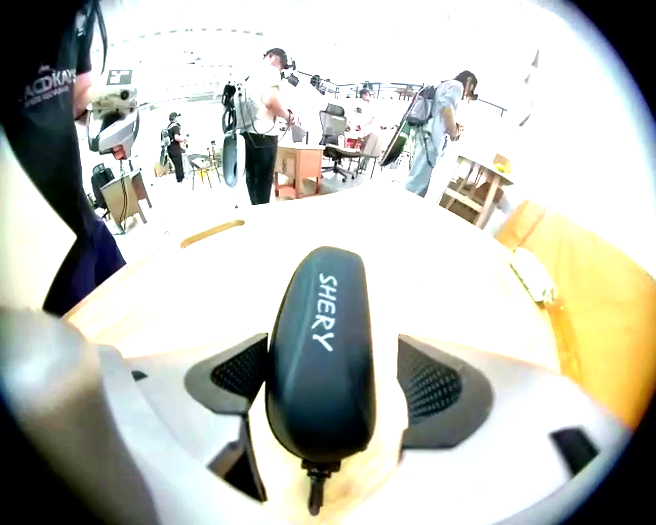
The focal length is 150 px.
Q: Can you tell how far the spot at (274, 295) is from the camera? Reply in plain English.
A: The spot at (274, 295) has a depth from the camera of 160 millimetres.
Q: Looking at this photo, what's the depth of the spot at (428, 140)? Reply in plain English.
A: The estimated depth of the spot at (428, 140) from the camera is 862 millimetres.
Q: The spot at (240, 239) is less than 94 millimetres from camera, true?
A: Nope
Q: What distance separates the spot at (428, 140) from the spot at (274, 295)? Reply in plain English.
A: The Euclidean distance from the spot at (428, 140) to the spot at (274, 295) measures 1405 millimetres.
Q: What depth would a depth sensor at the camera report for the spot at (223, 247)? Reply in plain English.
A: The range from the camera to the spot at (223, 247) is 203 millimetres.
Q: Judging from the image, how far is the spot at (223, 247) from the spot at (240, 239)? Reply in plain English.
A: The distance separating the spot at (223, 247) and the spot at (240, 239) is roughly 29 millimetres.
